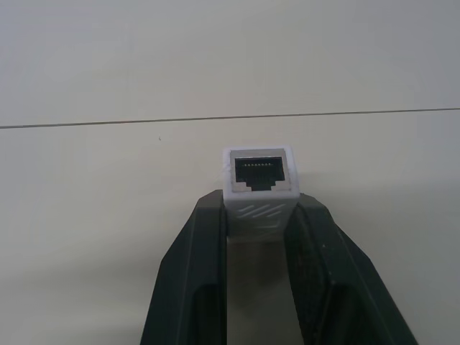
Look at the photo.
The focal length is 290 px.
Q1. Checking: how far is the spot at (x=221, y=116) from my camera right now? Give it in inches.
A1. That's 5.2 inches.

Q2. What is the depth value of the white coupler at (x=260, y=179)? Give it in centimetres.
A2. About 7.9 centimetres.

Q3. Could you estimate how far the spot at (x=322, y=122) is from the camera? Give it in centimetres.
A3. Estimated at 12.9 centimetres.

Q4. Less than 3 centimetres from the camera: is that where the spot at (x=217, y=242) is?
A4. nope

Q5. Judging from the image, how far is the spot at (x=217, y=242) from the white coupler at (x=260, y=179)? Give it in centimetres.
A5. Straight line: 2.2 centimetres.

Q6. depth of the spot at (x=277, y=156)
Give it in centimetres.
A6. The depth is 8.2 centimetres.

